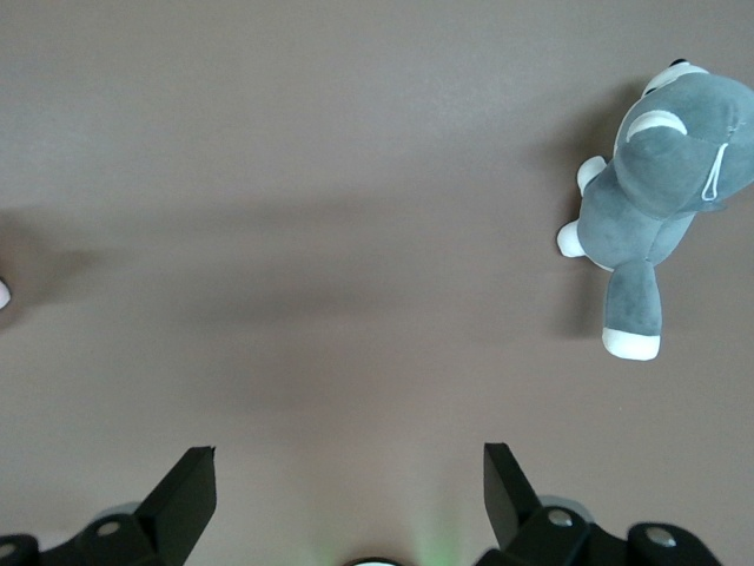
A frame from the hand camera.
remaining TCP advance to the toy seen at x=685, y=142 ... 20.4 centimetres
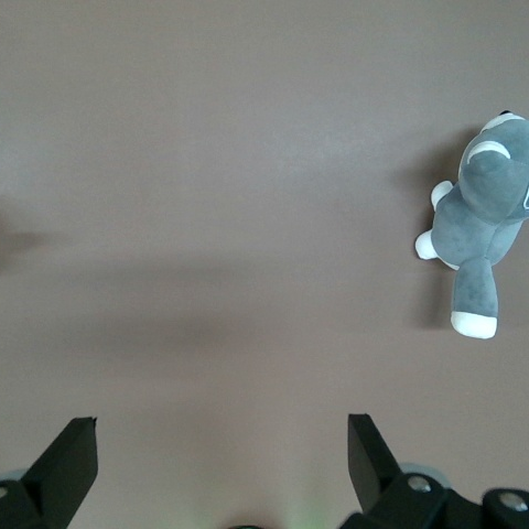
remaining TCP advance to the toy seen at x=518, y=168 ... 30.2 centimetres
